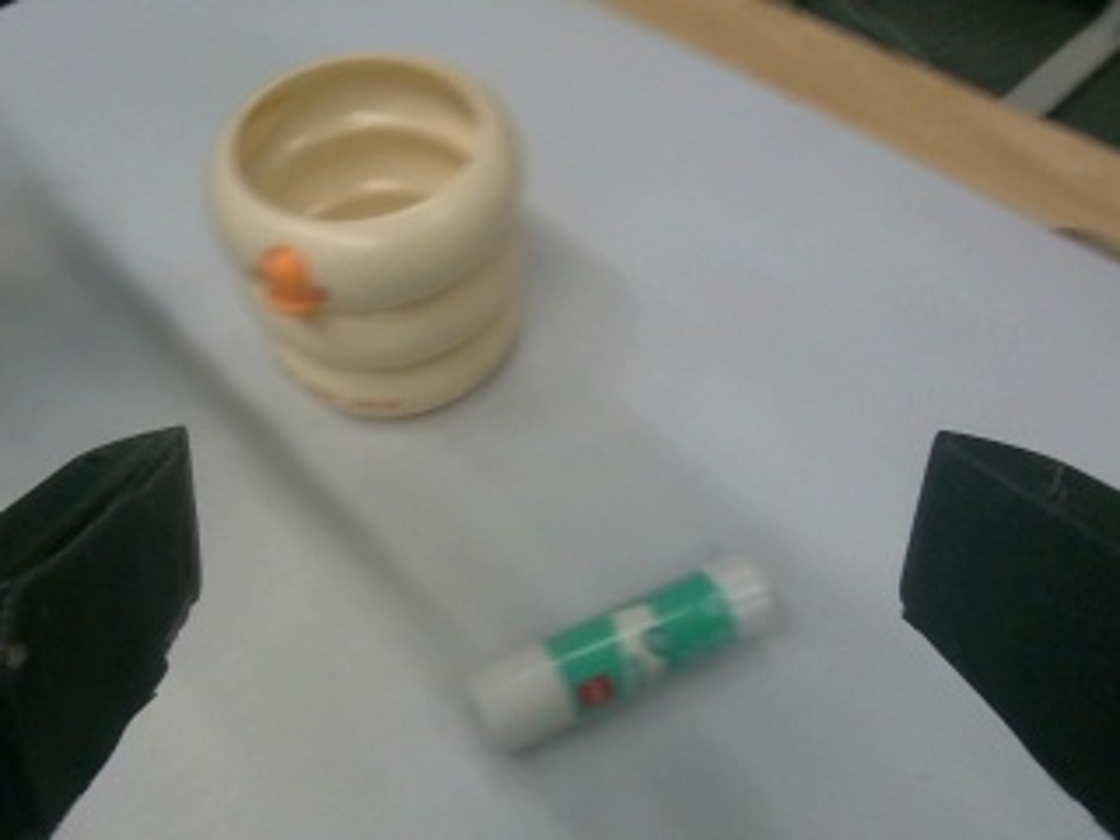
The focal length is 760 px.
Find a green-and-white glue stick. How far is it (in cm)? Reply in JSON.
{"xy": [624, 649], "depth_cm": 22.5}
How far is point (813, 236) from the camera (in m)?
0.335
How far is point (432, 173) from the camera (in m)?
0.286
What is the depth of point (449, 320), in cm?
25.2
